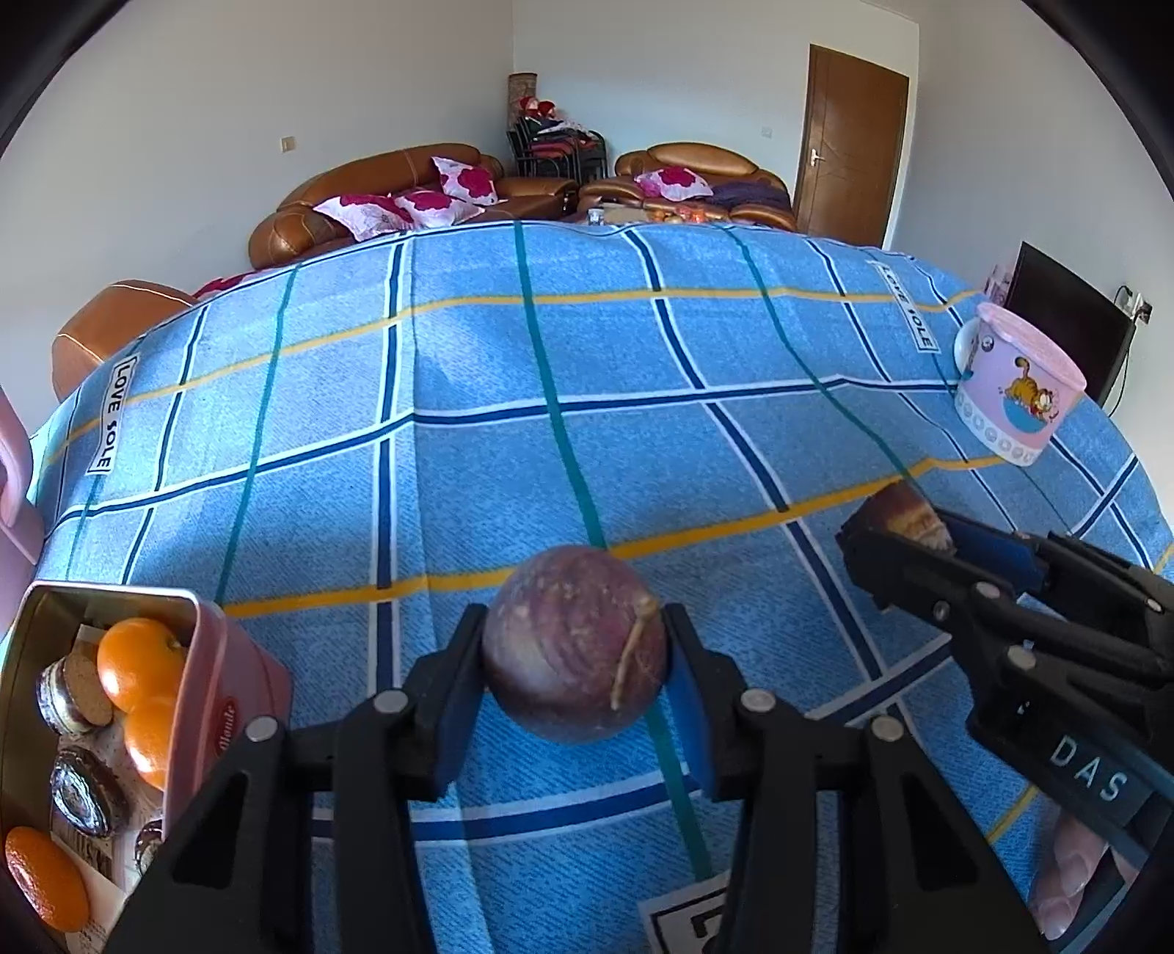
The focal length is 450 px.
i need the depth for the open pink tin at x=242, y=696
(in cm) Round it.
9 cm
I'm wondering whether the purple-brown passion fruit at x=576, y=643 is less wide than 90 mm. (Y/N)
Y
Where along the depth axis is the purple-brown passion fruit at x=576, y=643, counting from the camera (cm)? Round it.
9 cm
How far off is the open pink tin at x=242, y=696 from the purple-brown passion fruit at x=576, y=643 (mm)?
92 mm
